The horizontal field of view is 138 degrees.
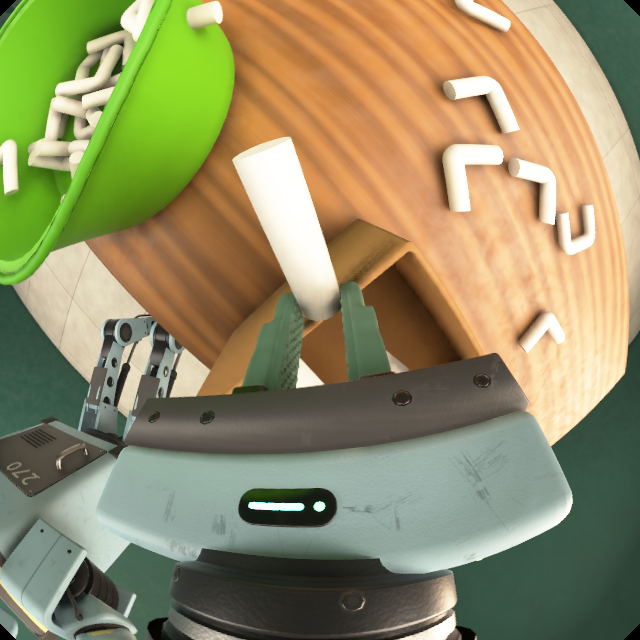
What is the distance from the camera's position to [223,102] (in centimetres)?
23.7

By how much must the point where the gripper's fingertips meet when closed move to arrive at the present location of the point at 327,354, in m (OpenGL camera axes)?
(0.011, -0.065, -0.267)

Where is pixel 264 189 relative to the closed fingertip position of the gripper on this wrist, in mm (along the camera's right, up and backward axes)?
(-21, 38, 65)

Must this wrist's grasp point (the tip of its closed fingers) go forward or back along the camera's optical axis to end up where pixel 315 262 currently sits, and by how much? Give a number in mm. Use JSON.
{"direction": "back", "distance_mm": 36}

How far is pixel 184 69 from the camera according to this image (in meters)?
0.14

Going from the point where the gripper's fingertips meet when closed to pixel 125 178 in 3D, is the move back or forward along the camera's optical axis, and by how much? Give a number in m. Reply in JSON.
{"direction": "forward", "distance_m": 0.022}

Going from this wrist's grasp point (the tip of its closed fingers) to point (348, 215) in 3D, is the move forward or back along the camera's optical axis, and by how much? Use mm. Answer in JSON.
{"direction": "forward", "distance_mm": 182}

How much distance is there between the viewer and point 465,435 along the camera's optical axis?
0.04 metres

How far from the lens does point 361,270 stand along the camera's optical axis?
0.521 feet

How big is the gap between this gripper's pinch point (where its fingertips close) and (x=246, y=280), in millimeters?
251

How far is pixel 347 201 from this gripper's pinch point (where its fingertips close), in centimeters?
23.0

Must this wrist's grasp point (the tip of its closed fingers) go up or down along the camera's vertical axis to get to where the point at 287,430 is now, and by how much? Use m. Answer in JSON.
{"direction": "down", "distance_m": 0.035}

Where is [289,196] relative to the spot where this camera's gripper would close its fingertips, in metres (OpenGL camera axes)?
(-0.012, 0.036, 0.061)

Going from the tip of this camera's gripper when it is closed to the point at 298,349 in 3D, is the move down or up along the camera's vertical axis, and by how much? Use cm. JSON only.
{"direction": "down", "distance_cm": 2.4}

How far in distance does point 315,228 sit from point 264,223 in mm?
22

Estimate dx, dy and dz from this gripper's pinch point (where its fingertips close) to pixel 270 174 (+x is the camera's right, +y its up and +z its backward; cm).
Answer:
(-1.8, 4.1, 6.9)

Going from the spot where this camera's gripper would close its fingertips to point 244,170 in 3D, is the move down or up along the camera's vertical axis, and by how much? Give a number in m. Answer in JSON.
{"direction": "up", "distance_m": 0.044}

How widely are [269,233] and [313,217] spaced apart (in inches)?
0.77

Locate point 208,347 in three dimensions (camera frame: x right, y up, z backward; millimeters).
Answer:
(-189, -47, -423)

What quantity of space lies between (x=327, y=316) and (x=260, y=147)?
8.9cm
